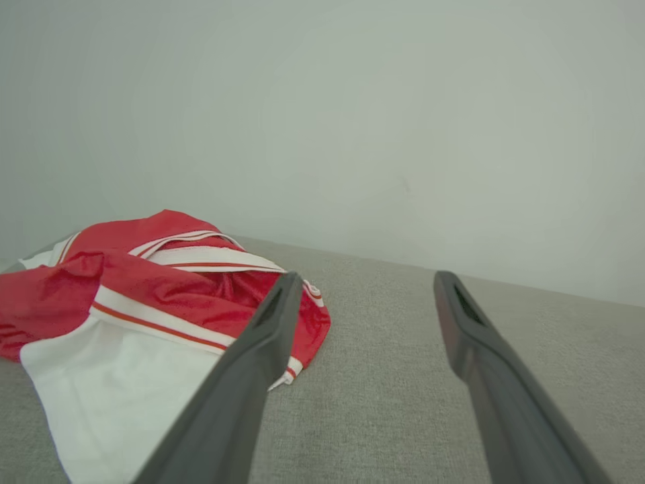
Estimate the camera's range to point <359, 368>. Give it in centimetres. 25.4 cm
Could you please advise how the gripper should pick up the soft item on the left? Pinch a raised fold gently
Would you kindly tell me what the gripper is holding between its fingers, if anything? Nothing
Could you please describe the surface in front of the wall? A flat, grey, fabric-like surface
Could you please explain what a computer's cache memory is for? It keeps frequently used data close to the processor so it can be reached more quickly.
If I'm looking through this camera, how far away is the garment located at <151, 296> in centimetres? 24.1 cm
